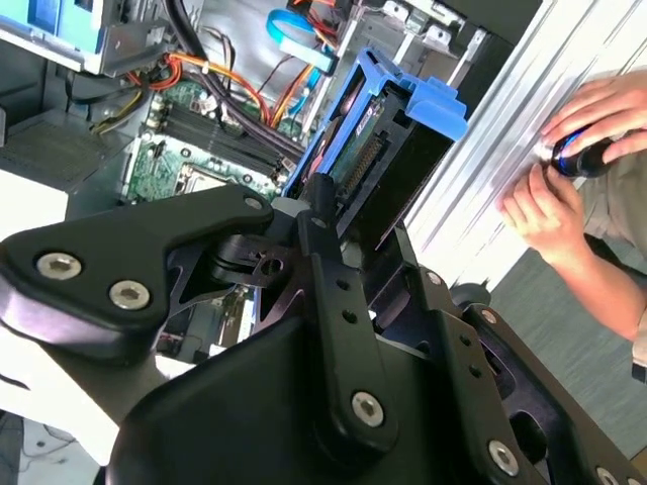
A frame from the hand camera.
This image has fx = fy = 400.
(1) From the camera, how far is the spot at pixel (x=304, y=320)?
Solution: The camera is 86mm from the spot at pixel (x=304, y=320).
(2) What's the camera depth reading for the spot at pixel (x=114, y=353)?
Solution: Close to 65mm.
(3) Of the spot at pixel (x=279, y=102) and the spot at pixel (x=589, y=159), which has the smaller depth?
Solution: The spot at pixel (x=279, y=102) is nearer the lens.
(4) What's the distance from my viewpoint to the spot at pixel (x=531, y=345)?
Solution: Roughly 1865mm.
